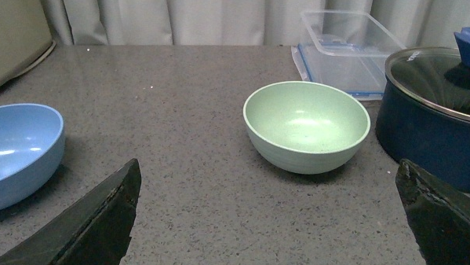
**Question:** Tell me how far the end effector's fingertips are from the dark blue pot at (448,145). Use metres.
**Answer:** 0.287 m away.

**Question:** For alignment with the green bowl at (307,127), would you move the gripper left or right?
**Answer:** Hmm, right.

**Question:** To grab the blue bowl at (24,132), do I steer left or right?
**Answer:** For the blue bowl at (24,132), it's left.

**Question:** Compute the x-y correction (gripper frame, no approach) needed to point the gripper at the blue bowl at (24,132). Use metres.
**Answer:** To center the blue bowl at (24,132) on the tool axis, the gripper moves 0.258 m to the left and 0.149 m down.

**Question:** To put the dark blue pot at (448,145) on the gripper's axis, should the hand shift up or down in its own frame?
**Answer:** It's down.

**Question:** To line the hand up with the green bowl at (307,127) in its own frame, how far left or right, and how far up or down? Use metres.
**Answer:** Shift 0.081 m to the right and 0.164 m down.

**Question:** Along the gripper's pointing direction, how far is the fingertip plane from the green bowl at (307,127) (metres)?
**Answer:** 0.250 m.

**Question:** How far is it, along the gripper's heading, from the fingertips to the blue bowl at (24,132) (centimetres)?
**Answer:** Something like 21.8 cm.

